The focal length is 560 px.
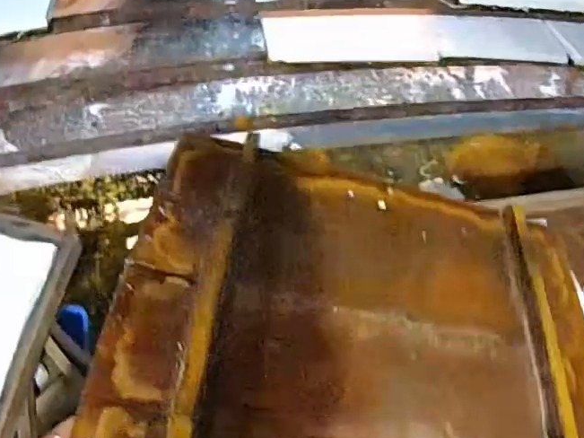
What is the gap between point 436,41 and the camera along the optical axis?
1.666 meters

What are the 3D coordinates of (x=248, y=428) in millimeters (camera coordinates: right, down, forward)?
(-37, 164, 416)

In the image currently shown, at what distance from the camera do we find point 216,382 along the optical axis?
1.439 ft

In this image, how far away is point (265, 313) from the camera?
499 millimetres

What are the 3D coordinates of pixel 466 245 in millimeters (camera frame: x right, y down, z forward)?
(206, 31, 632)

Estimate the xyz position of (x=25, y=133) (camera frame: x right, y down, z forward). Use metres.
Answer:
(-1.028, -0.326, 1.931)

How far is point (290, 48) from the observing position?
5.070 ft

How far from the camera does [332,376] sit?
46.2cm

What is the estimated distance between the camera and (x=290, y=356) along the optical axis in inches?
18.41

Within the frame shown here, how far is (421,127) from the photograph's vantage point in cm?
219.0

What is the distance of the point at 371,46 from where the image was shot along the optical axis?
1597 millimetres

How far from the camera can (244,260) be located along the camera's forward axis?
53.8cm
